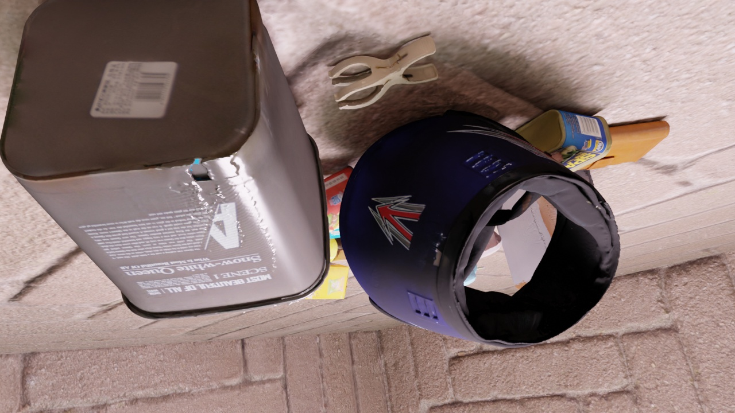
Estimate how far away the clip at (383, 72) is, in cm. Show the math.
Edge pixels: (329, 77), (435, 46)
True span: about 10.1 cm
Span in the image = sqrt((435 - 329)^2 + (77 - 46)^2) = 110 px
Focal length: about 530 px
Depth = focal length * true span / span in the image = 530 * 10.1 / 110 = 48.7 cm
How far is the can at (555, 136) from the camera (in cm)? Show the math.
Edge pixels: (515, 131), (610, 131)
True span: about 12.0 cm
Span in the image = 610 - 515 = 95 px
Depth = focal length * true span / span in the image = 530 * 12.0 / 95 = 66.9 cm
